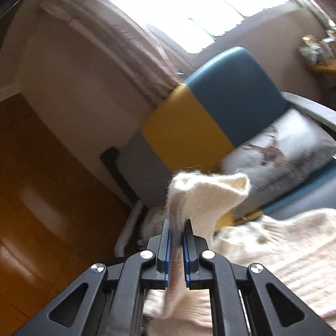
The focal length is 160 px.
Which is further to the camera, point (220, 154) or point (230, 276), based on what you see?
point (220, 154)

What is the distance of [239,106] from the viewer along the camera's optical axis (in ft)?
2.193

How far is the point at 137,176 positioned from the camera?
1088 millimetres

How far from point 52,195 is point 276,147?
1621 mm

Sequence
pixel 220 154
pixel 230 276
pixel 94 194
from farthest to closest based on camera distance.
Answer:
1. pixel 94 194
2. pixel 220 154
3. pixel 230 276

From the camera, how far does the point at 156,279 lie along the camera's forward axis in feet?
0.201

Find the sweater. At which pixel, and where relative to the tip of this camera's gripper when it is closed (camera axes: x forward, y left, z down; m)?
(296,248), offset (0.053, -0.209, 0.086)

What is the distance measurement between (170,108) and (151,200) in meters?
0.647

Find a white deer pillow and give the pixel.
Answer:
(283, 149)

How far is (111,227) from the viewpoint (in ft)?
4.674

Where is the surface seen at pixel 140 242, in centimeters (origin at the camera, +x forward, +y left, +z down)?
(88.7, 17.4, 45.0)

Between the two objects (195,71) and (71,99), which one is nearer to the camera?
(195,71)

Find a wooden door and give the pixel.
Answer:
(25, 194)

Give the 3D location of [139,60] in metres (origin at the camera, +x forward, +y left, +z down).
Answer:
(0.765, 0.172, -0.625)

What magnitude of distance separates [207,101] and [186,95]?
12.0 cm

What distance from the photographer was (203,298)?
0.756ft

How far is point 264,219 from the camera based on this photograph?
277 millimetres

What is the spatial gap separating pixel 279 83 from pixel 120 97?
1.086 meters

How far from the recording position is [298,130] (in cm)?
45.3

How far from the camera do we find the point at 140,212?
3.608 ft
